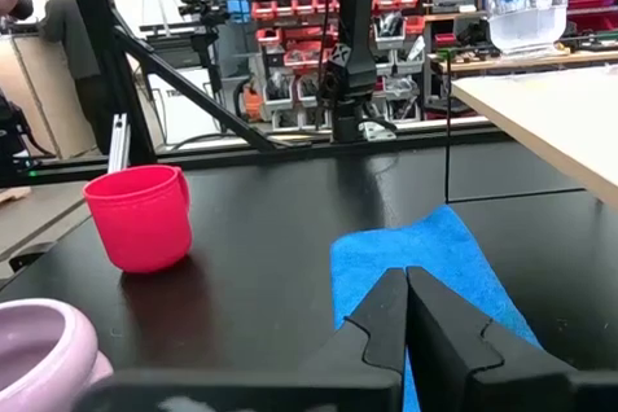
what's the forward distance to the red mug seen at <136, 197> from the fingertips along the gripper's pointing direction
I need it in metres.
about 0.266 metres
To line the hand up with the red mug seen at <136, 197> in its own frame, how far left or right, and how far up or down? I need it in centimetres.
21.8 centimetres to the left, 6.6 centimetres down
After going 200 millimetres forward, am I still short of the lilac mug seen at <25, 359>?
no
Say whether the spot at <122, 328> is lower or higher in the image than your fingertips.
lower
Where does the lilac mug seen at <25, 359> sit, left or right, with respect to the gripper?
left
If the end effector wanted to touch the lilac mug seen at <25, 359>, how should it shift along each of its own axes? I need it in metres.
0.184 metres to the left, 0.090 metres down, 0.077 metres forward
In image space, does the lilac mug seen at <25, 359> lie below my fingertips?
yes
